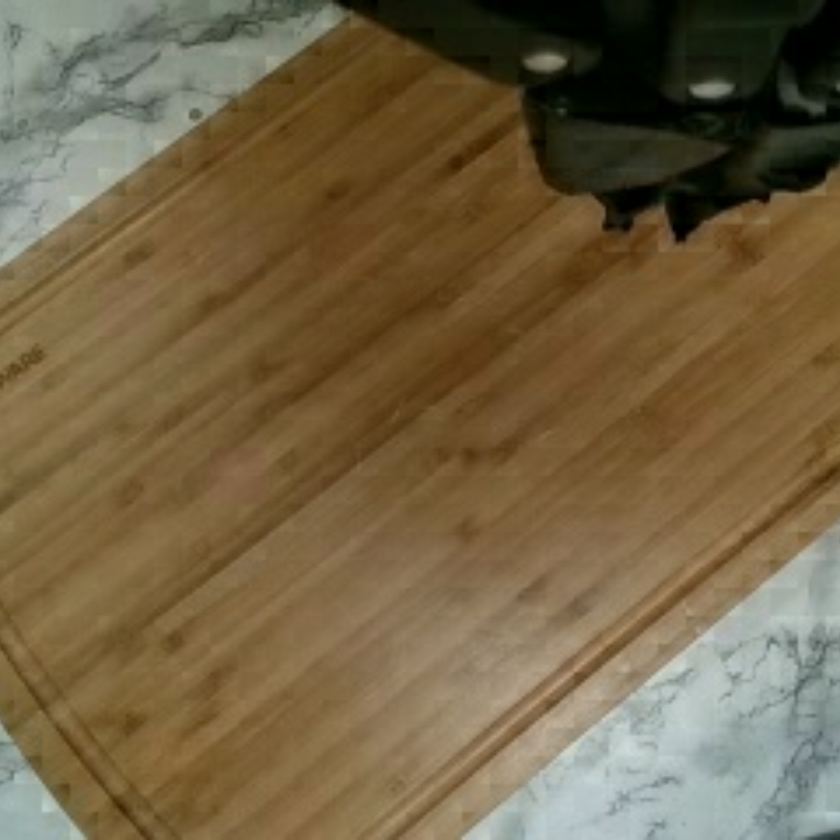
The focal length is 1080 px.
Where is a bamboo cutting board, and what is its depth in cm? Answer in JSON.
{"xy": [407, 456], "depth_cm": 43.3}
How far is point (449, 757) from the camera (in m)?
0.41
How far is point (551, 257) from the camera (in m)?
0.45
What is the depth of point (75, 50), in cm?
49.5
